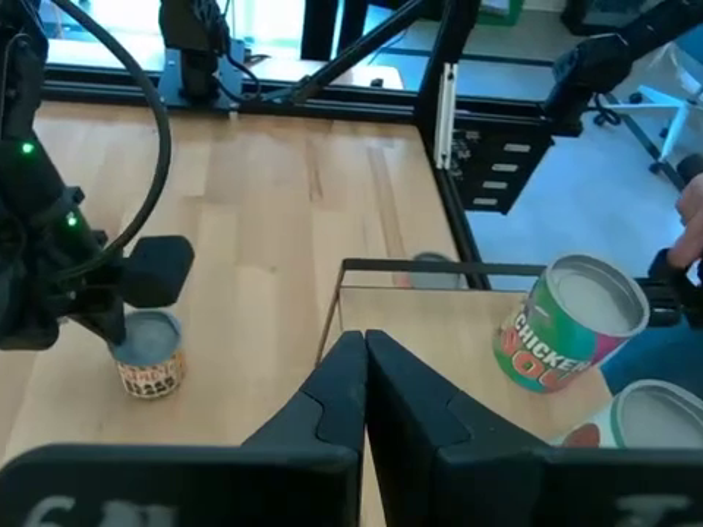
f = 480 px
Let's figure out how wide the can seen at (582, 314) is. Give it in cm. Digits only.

6.0

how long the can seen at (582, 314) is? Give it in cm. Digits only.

10.0

